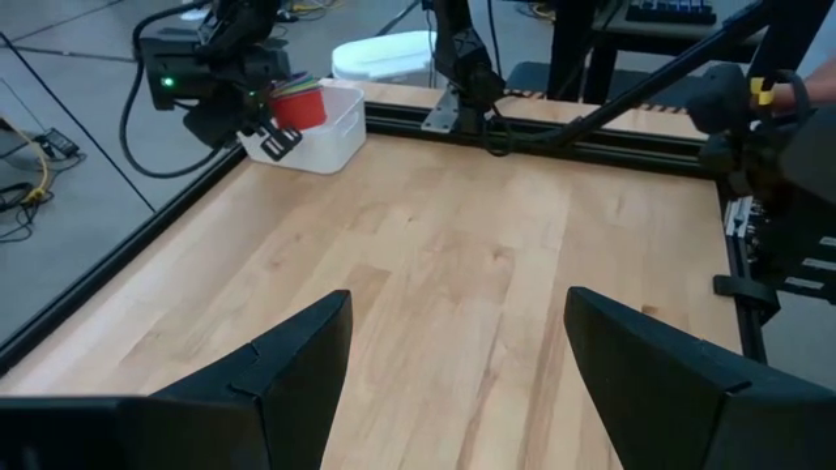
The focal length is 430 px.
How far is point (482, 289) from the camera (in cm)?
48.7
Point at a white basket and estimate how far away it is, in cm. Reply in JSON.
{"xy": [329, 145], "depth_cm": 63.5}
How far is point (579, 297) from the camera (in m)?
0.099
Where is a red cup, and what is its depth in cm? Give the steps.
Location: (297, 109)
Endpoints: (274, 117), (324, 105)
Size in pixels = √((324 - 274)² + (117 - 105)²) = 51 px
True size ≈ 7.1 cm
Depth = focal length · true size / size in pixels = 430 · 7.1 / 51 = 59.9 cm
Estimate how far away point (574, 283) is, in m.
0.484
